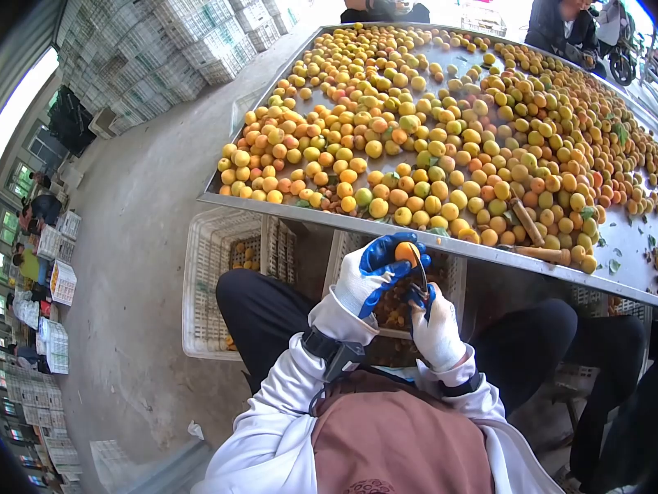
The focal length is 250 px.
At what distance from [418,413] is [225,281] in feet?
1.40

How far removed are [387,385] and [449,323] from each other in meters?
0.18

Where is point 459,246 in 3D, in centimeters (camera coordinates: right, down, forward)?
(23.2, -0.1, 40.6)

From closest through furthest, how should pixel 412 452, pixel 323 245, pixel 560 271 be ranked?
pixel 412 452 → pixel 560 271 → pixel 323 245

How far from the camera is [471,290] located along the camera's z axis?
2.677 ft

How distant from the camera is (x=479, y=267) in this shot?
0.82 metres

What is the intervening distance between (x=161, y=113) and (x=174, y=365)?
7.894 feet

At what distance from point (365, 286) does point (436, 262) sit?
1.771 ft

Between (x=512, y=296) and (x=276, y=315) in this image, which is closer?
(x=276, y=315)

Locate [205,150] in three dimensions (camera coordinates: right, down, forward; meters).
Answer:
(-0.859, -0.661, 1.500)

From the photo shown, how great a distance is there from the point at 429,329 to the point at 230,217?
825 millimetres

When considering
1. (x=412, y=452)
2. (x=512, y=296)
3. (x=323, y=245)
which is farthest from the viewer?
(x=323, y=245)

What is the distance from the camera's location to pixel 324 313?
350mm

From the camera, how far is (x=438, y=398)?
0.33 meters

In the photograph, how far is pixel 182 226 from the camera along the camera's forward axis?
4.077ft

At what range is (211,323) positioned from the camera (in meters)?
0.85

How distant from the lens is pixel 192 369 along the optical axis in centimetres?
93.7

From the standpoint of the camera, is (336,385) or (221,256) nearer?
(336,385)

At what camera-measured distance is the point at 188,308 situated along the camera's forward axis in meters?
0.76

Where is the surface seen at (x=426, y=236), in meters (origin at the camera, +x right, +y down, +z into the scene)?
(0.180, -0.019, 0.442)

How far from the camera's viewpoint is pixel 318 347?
1.139 ft

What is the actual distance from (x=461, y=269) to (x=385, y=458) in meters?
0.48

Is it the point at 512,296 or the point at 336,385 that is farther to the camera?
the point at 512,296
